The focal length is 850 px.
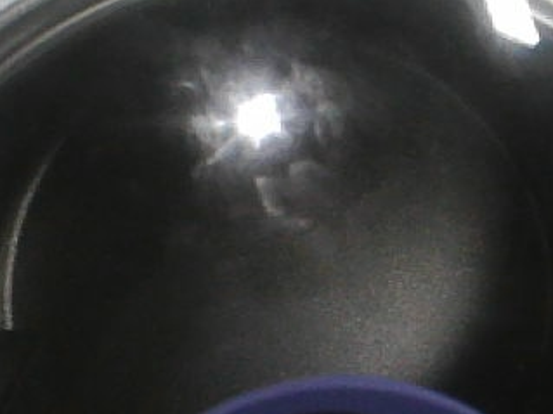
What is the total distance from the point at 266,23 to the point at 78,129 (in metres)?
0.047

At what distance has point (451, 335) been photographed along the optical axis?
0.223m

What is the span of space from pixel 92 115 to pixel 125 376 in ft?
0.220

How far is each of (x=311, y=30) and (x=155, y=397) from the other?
0.326ft

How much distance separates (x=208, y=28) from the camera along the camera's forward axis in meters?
0.177

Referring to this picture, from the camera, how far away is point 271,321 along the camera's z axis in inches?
8.59

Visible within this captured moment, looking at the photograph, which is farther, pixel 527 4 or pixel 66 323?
pixel 66 323

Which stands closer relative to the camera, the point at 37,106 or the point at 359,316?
the point at 37,106

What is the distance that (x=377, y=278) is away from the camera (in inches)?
8.69

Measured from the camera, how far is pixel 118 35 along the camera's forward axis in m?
0.173

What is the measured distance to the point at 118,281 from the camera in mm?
208

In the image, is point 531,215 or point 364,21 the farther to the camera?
point 531,215

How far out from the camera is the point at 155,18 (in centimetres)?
17.1

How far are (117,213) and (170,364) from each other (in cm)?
4.2

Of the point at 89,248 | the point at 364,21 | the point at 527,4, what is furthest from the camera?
the point at 89,248

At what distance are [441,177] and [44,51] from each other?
0.100 meters

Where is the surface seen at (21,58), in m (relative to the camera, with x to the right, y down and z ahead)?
(-0.048, -0.028, 0.164)

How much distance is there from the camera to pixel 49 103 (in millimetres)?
184

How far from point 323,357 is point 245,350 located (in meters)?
0.021

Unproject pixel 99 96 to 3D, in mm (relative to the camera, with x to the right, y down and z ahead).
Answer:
(-38, -24, 188)

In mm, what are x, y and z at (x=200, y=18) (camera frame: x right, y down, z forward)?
(-15, -38, 174)

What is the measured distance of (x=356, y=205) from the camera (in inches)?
8.42

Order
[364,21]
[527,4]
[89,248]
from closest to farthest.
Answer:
[527,4], [364,21], [89,248]
